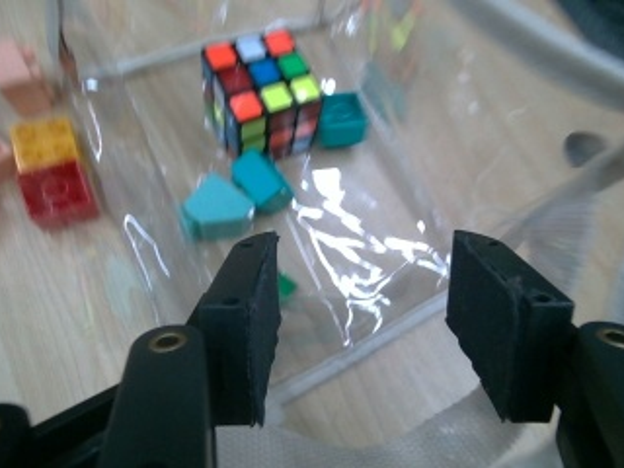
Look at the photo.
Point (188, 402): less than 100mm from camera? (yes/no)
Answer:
yes
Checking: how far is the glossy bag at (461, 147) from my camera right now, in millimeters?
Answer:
Close to 328mm.
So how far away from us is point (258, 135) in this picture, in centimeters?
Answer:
That's 25.3cm.
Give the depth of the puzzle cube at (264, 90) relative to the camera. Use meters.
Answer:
Roughly 0.244m.
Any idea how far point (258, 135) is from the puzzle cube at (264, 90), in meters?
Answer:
I'd say 0.026m.
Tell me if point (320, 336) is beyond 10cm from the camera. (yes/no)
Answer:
yes
